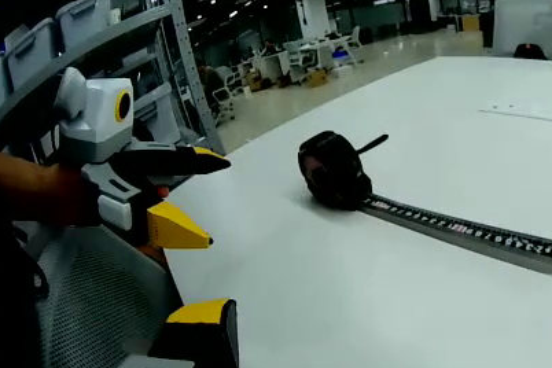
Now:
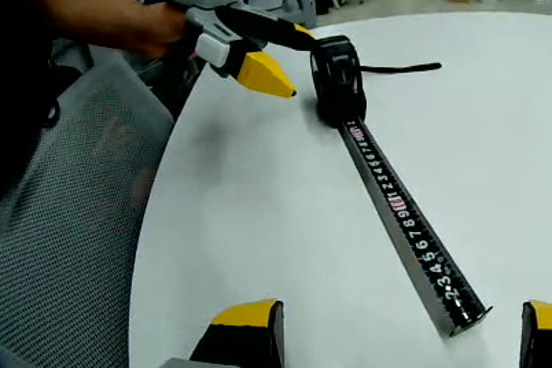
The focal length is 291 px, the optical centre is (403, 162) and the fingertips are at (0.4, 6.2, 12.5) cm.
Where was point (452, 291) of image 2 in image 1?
[538, 248]
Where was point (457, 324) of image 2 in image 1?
out of view
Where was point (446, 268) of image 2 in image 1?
[523, 240]
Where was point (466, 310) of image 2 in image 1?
out of view
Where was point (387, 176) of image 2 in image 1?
[434, 218]
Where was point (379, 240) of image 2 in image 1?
[467, 258]
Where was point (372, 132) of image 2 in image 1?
[390, 198]
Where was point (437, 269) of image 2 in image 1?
[519, 245]
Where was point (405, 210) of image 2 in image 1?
[468, 229]
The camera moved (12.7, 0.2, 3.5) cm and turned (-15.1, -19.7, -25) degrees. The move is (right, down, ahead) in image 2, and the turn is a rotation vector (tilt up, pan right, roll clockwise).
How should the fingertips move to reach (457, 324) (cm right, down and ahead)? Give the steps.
Match in image 1: out of view, so can't triangulate
Depth by eye ≈ 14.2 cm
Right of the camera ≈ 3.0 cm
Down from the camera ≈ 9.0 cm
Offset = (right, down, depth) - fingertips = (3.0, 9.0, 14.2) - (0.4, 6.2, 12.5) = (2.6, 2.8, 1.7) cm
Is that point where the fingertips would close? no
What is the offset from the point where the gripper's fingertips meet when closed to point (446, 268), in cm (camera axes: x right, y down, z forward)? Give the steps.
Match in image 1: (523, 240)
Lens distortion: significant, but it mostly cancels in the depth
With the camera's turn undone = (523, 240) rotated by (15.1, 19.7, 25) degrees = (611, 243)
Parallax in x = 611 - 446 = 165 px
Pixels from centre = 611 - 403 = 208 px
Depth = (focal length · move right - pixels from centre · move ahead) / parallax = (291 · 12.7 - 208 · 3.5) / 165 = (3695.7 - 728) / 165 = 2967.7 / 165 = 18.0 cm
Right of the camera ≈ 2.8 cm
Down from the camera ≈ 6.9 cm
Offset = (right, down, depth) - fingertips = (2.8, 6.9, 18.0) - (0.4, 6.2, 12.5) = (2.4, 0.7, 5.5) cm
Is that point where the fingertips would close? no
